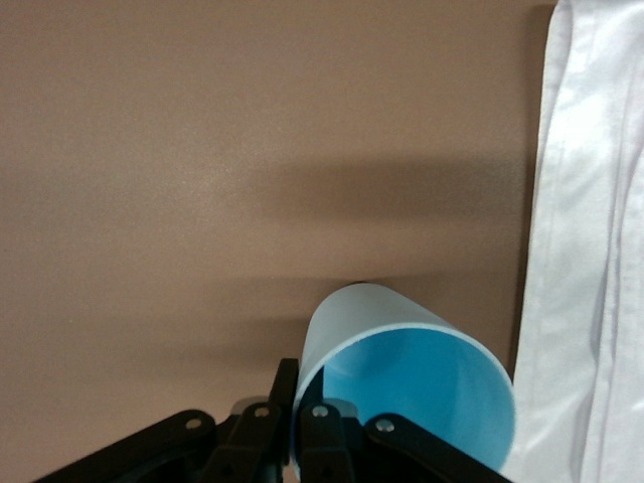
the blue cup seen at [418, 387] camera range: 0.19 m
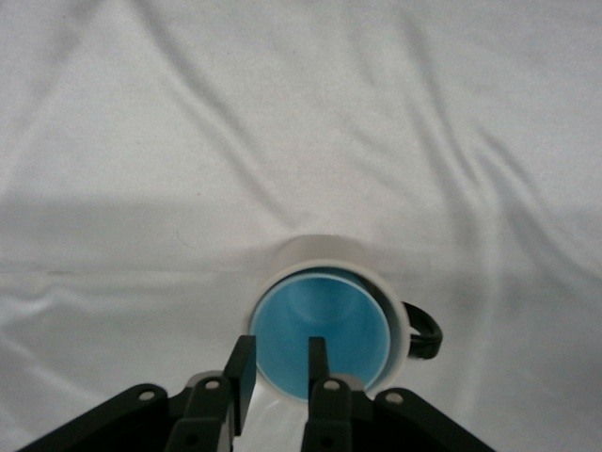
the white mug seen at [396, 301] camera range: 0.22 m
